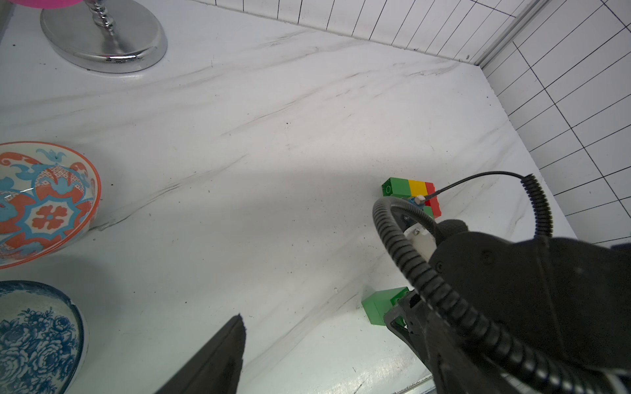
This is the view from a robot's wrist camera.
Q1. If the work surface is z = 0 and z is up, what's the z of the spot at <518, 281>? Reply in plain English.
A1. Its height is 10.0 inches.

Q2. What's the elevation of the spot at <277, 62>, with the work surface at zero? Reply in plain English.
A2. It's 0.0 inches up.

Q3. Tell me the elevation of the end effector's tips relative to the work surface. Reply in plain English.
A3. The drop is 8.6 inches.

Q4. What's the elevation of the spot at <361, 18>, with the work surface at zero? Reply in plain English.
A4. Its height is 1.6 inches.

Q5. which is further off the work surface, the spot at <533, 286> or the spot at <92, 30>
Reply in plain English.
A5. The spot at <533, 286> is higher.

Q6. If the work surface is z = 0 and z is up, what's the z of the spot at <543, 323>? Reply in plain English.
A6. Its height is 10.2 inches.

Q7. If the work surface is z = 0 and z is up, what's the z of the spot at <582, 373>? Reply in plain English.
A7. Its height is 10.5 inches.

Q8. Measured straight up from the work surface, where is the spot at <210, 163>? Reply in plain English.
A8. It's 0.0 inches up.

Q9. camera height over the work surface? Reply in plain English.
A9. It's 12.6 inches up.

